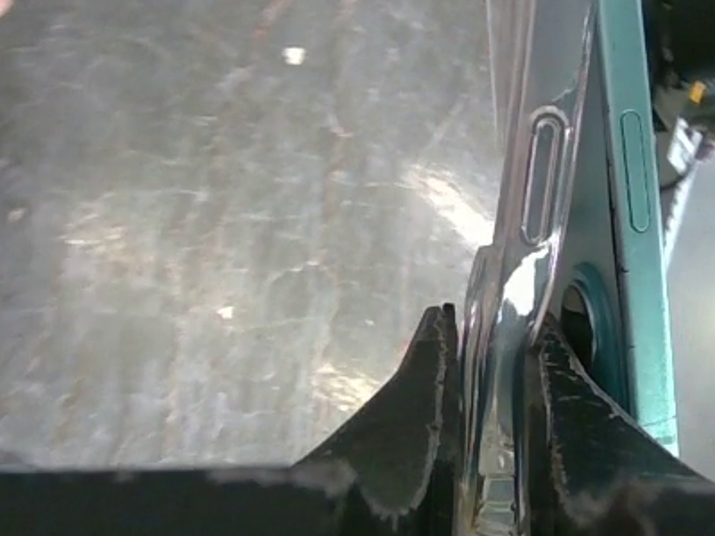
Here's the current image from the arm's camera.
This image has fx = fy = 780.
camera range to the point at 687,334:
20.2 in.
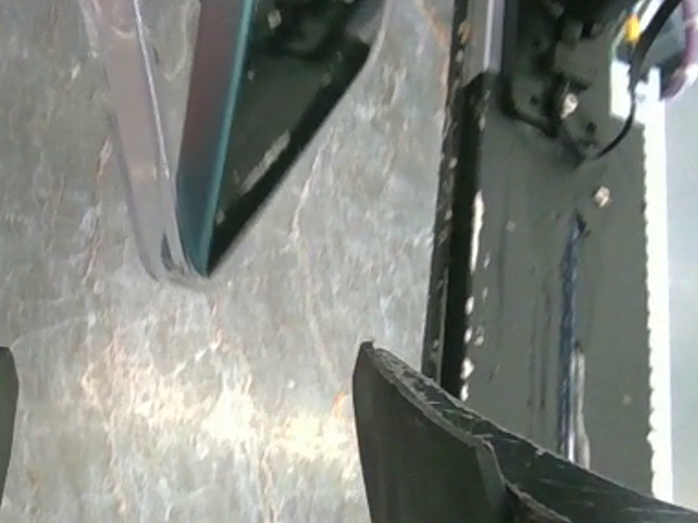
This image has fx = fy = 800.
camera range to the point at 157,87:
4.8 in.
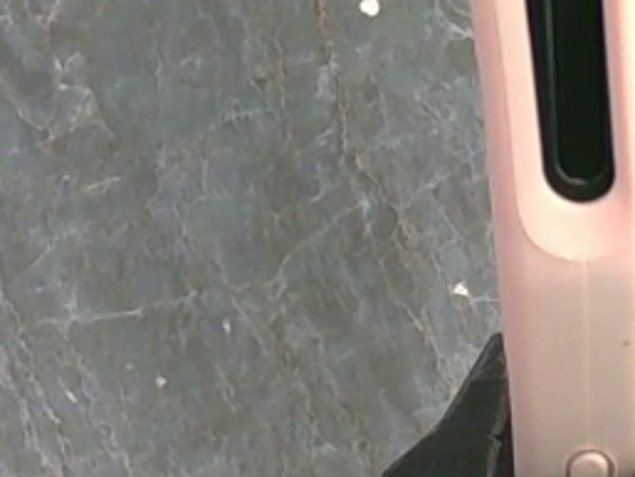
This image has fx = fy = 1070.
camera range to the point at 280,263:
13.9 in.
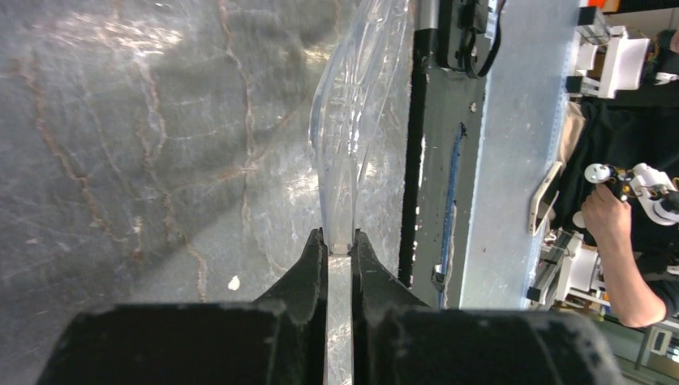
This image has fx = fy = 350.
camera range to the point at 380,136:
9.3 in.
